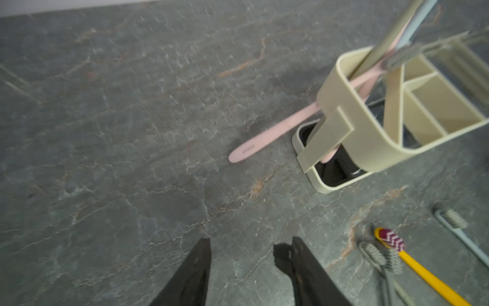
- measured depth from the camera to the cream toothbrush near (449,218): 18.8 cm.
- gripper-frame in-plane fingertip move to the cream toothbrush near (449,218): Right by 22.3 cm; down by 5.9 cm.
